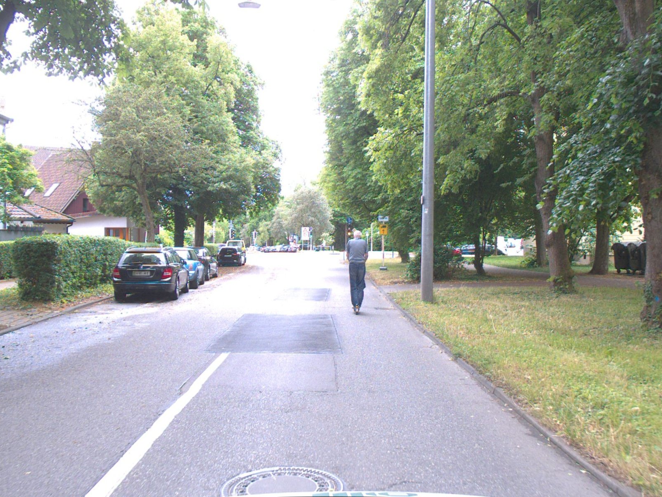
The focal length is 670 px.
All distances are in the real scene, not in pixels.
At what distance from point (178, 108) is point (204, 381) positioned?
31.7 meters

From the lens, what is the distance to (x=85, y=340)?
11.0m

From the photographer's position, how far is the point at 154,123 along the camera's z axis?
98.3 feet

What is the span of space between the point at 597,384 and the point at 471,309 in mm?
8111

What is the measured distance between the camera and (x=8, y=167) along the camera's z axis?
2685 centimetres

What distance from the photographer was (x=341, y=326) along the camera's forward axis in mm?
12991

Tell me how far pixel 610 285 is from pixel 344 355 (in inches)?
618

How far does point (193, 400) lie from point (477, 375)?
3488 mm

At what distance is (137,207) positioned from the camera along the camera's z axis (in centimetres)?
3769

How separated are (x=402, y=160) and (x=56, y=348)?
604 inches

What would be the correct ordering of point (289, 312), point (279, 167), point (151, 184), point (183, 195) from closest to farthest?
point (289, 312)
point (151, 184)
point (183, 195)
point (279, 167)

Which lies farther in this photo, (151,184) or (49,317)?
(151,184)

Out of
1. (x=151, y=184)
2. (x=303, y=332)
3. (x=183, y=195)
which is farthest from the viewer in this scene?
(x=183, y=195)

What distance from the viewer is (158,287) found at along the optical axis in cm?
1844

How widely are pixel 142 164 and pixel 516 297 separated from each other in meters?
19.4

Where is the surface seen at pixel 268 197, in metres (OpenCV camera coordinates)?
(-4.50, -3.51, 48.25)

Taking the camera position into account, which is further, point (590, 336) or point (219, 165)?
point (219, 165)

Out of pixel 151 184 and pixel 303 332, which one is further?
pixel 151 184

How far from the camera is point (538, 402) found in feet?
20.9

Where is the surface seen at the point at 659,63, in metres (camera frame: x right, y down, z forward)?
(4.62, -2.48, 9.39)

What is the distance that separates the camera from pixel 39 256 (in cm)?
1567

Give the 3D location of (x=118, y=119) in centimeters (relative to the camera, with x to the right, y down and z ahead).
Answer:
(-993, -574, 3119)

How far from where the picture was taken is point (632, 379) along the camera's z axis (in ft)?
24.4
